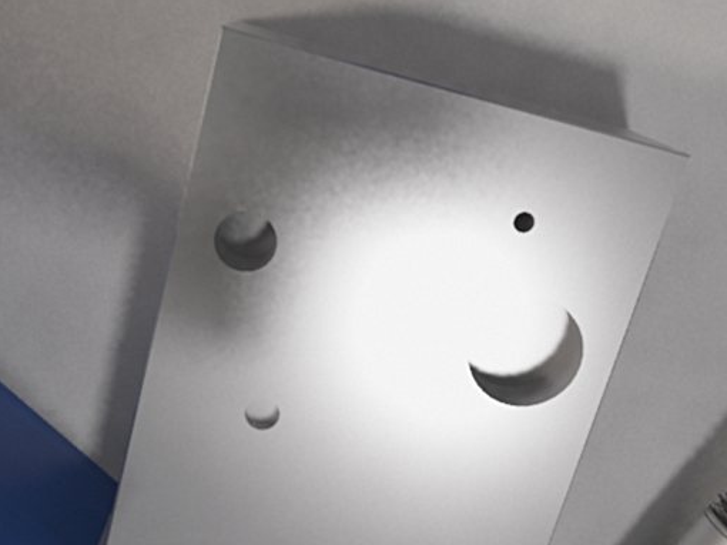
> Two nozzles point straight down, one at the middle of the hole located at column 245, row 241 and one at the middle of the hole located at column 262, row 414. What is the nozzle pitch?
Approx. 3.3 cm.
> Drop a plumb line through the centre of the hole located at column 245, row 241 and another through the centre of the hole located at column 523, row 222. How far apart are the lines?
Approx. 4.9 cm.
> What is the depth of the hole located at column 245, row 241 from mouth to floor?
Approx. 0.9 cm.
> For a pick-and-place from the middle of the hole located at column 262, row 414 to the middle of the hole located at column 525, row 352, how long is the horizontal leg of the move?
Approx. 5.0 cm.
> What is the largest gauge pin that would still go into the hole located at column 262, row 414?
Approx. 0.6 cm.
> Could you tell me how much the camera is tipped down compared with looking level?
Approx. 73 degrees.
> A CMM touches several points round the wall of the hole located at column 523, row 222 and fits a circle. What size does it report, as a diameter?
Approx. 0.4 cm.
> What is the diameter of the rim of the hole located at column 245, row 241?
Approx. 1.1 cm.
